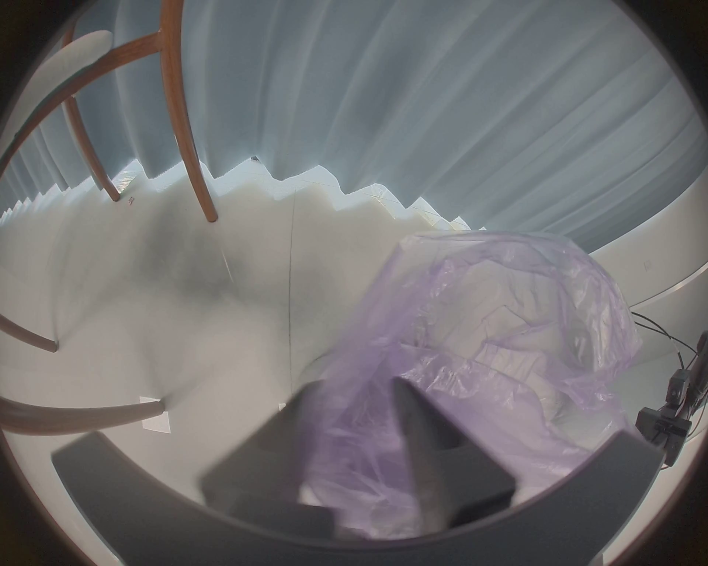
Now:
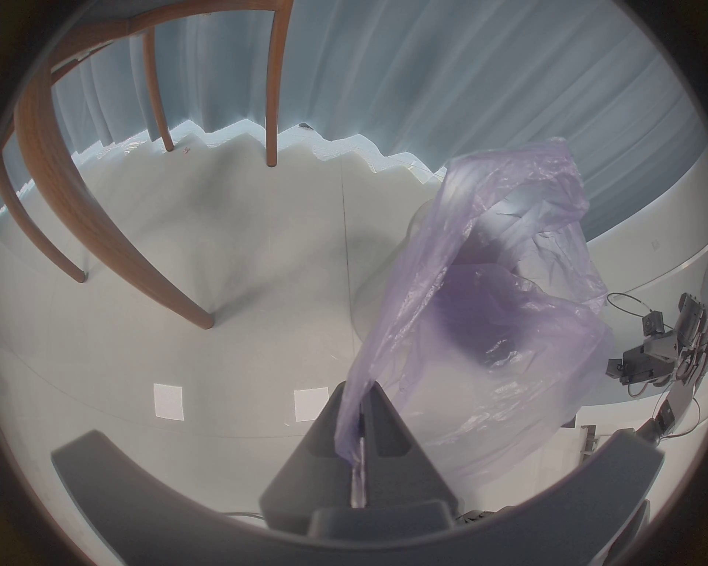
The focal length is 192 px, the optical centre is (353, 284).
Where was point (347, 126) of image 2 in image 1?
[300, 161]
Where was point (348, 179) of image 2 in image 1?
[300, 228]
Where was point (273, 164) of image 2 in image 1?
[214, 218]
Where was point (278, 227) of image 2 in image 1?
[216, 304]
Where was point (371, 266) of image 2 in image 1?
[318, 342]
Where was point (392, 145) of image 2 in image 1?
[355, 180]
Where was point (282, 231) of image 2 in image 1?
[220, 308]
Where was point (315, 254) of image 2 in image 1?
[255, 335]
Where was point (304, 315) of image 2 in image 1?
[246, 402]
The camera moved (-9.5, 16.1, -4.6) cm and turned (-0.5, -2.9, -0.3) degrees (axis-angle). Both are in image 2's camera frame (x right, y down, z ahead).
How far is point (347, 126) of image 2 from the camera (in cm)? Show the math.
Match in image 1: (300, 161)
Lens distortion: too large to triangulate
Estimated depth ≈ 49.2 cm
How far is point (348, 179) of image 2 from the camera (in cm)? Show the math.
Match in image 1: (300, 228)
Lens distortion: too large to triangulate
Estimated depth ≈ 52.0 cm
